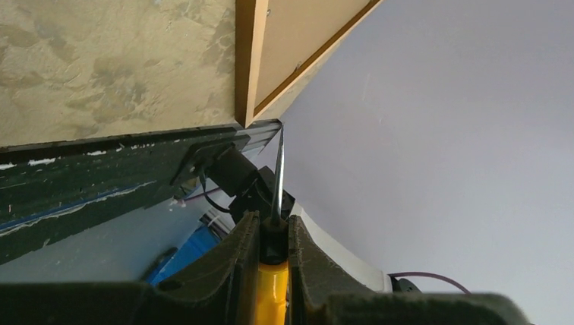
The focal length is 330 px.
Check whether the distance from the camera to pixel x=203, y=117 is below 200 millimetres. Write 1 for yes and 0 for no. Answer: 0
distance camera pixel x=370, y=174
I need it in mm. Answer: Looks like 747 millimetres.
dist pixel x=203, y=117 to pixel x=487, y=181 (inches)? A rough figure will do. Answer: It comes to 24 inches.
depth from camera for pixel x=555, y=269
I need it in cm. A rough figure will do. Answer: 68 centimetres or so.
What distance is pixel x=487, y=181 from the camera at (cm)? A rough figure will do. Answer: Its depth is about 69 centimetres.
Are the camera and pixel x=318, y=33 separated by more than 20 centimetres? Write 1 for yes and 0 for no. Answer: 1
